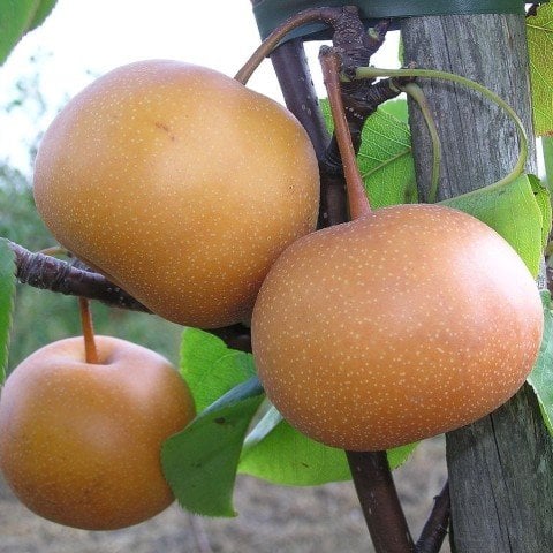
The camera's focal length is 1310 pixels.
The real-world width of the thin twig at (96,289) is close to 8 millimeters.
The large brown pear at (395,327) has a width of 75 millimeters.
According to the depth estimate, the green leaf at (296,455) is 499 millimeters from the camera.
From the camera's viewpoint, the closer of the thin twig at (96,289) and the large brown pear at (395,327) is the large brown pear.
